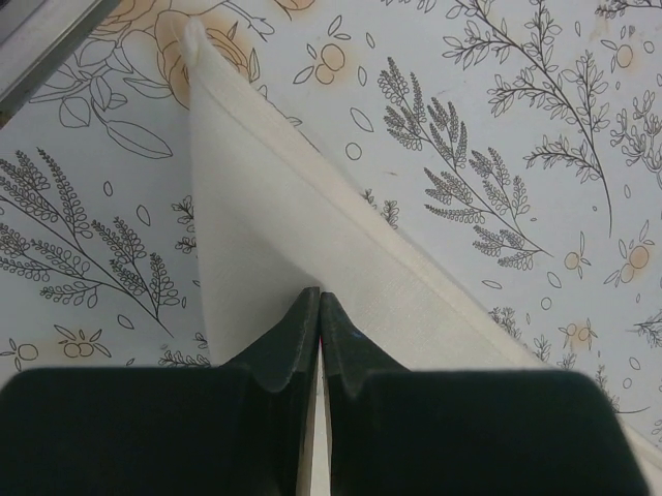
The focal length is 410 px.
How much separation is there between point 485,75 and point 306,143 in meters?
0.075

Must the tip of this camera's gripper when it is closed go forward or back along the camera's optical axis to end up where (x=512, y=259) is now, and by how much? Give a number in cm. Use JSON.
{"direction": "forward", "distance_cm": 2.5}

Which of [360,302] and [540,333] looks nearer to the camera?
[360,302]

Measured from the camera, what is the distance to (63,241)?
0.413ft

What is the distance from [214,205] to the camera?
137 mm

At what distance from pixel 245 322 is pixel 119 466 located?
0.402ft

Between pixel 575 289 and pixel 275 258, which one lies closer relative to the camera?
pixel 275 258

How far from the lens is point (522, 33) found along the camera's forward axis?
6.09 inches

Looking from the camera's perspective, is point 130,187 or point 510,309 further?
point 510,309

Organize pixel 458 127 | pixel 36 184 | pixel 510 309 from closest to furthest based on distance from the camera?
pixel 36 184 → pixel 458 127 → pixel 510 309

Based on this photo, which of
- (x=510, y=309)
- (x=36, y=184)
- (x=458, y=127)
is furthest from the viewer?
(x=510, y=309)

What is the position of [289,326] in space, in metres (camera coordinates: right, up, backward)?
(-0.009, -0.019, -0.106)

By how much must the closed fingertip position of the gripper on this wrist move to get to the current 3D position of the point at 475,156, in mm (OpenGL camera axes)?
(61, 56, -10)

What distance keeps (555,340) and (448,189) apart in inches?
3.81

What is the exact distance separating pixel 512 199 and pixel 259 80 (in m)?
0.112

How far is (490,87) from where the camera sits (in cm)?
15.5

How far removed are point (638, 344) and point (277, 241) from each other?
0.198m

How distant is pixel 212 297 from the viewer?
14.4cm

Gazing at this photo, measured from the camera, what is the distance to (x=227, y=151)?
0.134 metres

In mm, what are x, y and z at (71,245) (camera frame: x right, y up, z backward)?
(-79, 2, -127)

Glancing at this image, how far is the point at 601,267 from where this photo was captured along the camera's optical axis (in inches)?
7.48

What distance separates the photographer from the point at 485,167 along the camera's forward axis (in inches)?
6.37

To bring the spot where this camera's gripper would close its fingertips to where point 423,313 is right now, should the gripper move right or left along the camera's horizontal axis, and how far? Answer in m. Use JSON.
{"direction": "right", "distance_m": 0.043}

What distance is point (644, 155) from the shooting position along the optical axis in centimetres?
18.4

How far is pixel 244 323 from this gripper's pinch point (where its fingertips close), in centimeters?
2.9

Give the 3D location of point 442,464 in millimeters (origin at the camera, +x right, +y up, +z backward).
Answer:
(9, -15, -29)

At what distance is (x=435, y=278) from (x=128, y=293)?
0.115 m
